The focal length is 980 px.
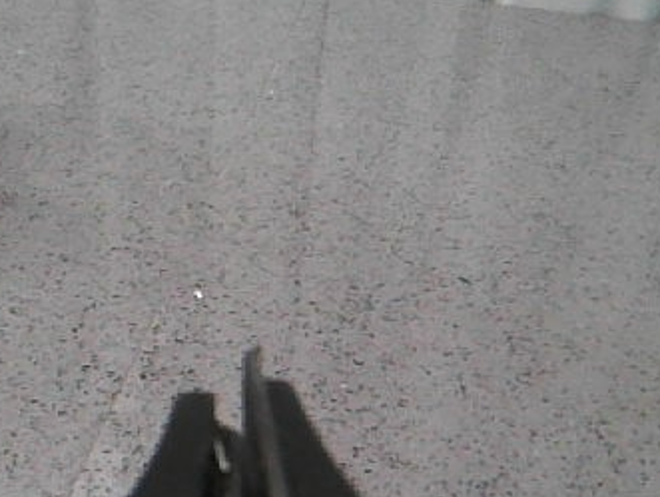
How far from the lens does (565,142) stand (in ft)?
1.852

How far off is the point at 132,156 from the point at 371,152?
129 mm

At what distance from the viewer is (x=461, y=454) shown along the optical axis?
358 millimetres

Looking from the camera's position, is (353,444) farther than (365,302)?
No

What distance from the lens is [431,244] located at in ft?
1.528

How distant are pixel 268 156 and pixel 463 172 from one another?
0.336 feet

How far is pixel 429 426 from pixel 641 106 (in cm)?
32.6

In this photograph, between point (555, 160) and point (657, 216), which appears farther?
point (555, 160)

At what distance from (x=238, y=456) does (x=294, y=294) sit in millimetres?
324

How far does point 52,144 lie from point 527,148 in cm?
25.8

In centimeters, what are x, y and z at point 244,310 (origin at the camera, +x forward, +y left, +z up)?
(40.9, 3.6, -2.6)

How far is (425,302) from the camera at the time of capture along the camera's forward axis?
428 millimetres

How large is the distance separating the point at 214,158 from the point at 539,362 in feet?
0.648

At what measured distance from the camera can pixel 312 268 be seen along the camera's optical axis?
43.8 centimetres

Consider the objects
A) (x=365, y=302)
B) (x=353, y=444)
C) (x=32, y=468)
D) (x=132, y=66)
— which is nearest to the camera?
(x=32, y=468)

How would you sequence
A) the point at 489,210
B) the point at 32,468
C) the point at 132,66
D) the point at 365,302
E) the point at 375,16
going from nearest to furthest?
the point at 32,468, the point at 365,302, the point at 489,210, the point at 132,66, the point at 375,16

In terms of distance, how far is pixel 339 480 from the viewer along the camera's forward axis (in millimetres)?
93

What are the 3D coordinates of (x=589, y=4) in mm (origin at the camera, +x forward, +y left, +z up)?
(731, -186, 177)

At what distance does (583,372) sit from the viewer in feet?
1.325

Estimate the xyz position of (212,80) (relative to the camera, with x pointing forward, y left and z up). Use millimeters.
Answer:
(583, 70, 101)

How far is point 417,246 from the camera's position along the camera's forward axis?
46.3cm

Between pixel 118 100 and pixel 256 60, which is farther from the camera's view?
pixel 256 60

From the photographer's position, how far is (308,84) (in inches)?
23.39
